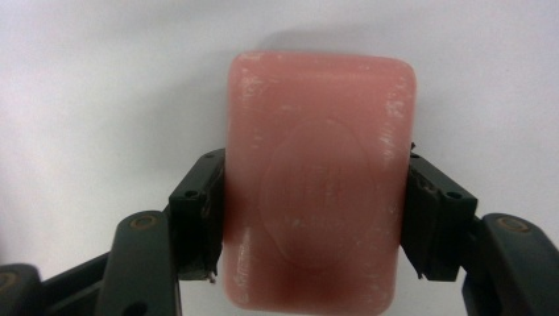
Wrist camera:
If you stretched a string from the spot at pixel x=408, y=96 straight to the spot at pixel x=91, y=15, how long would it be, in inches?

~4.3in

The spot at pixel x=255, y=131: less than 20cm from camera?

yes

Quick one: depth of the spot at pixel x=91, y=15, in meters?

Roughly 0.102m from the viewpoint.

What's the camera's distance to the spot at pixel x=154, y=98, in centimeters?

Estimated at 10.6cm.

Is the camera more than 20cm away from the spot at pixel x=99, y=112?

no

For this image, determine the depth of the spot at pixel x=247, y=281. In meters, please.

Maybe 0.080m.

